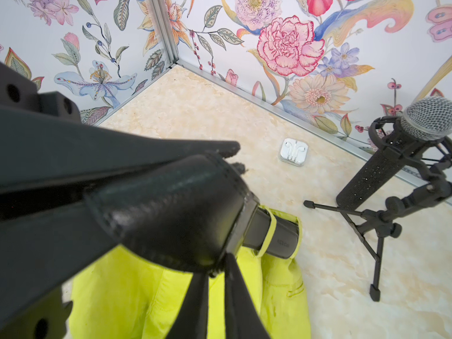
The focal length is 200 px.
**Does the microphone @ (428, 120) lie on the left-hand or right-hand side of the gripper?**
Right.

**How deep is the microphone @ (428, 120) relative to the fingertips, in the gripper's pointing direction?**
About 16.8 centimeters.

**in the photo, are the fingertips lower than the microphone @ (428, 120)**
Yes.

